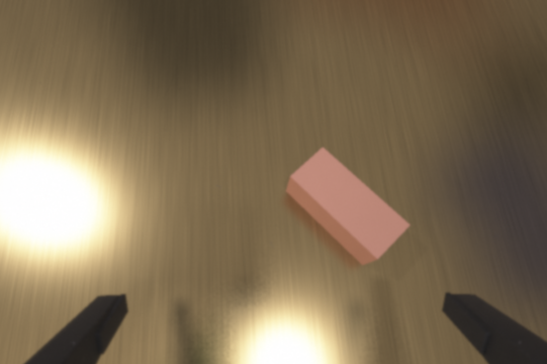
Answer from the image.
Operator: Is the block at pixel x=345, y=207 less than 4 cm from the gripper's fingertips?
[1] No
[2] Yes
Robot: 1
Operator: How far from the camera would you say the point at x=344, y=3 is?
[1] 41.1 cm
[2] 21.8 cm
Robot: 2
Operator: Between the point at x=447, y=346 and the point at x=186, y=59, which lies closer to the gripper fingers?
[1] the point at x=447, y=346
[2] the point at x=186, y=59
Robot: 1
